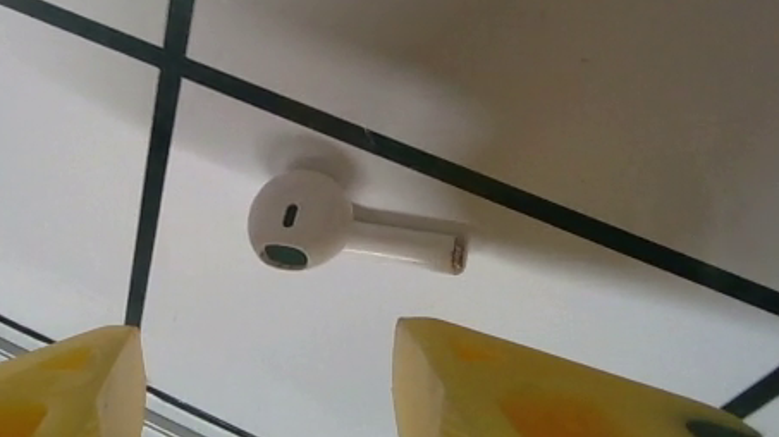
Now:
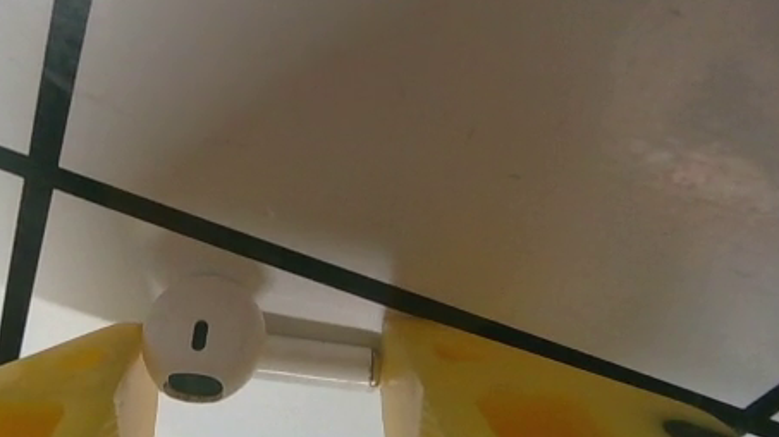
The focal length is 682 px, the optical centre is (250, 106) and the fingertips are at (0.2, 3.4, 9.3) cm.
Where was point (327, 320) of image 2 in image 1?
[416, 205]
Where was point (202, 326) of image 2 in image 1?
[292, 208]
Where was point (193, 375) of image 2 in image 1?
[284, 247]
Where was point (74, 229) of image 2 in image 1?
[199, 113]
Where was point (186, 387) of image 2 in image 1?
[278, 257]
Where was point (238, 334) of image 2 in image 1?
[324, 218]
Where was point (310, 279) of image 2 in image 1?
[401, 164]
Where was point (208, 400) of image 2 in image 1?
[295, 268]
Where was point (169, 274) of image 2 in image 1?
[279, 157]
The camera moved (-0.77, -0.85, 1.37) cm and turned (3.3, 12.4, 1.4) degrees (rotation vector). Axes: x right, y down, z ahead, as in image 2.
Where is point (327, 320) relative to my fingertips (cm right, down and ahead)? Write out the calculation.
Same point in image 1: (416, 205)
Lens distortion: small
Corrected for the turn = (416, 205) rotated by (-3.3, -12.4, -1.4) degrees = (269, 240)
Disparity in y = 240 - 320 = -80 px
Pixels from centre = 240 - 106 = 134 px
Depth = (focal length × move down - pixels from centre × move ahead) / disparity = (682 × (-0.85) - 134 × 1.37) / (-80) = (-579.7 - 183.58) / (-80) = -763.28 / (-80) = 9.5 cm
Right of the camera = (x - centre x) × depth / focal length = (327 - 250) × 9.5 / 682 = 1.1 cm
Down from the camera = (y - centre y) × depth / focal length = (320 - 106) × 9.5 / 682 = 3.0 cm
Offset = (right, down, depth) - fingertips = (1.1, 3.0, 9.5) - (0.2, 3.4, 9.3) = (0.9, -0.4, 0.2) cm
Between the fingers? yes
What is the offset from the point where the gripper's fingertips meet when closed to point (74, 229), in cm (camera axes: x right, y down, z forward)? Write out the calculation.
Same point in image 1: (199, 113)
Lens distortion: small
Corrected for the turn = (199, 113) rotated by (-3.3, -12.4, -1.4) degrees = (46, 157)
Disparity in y = 157 - 229 = -72 px
Pixels from centre = 157 - 106 = 51 px
Depth = (focal length × move down - pixels from centre × move ahead) / disparity = (682 × (-0.85) - 51 × 1.37) / (-72) = (-579.7 - 69.87) / (-72) = -649.57 / (-72) = 9.0 cm
Right of the camera = (x - centre x) × depth / focal length = (74 - 250) × 9.0 / 682 = -2.3 cm
Down from the camera = (y - centre y) × depth / focal length = (229 - 106) × 9.0 / 682 = 1.6 cm
Offset = (right, down, depth) - fingertips = (-2.3, 1.6, 9.0) - (0.2, 3.4, 9.3) = (-2.5, -1.8, -0.3) cm
Between the fingers? no
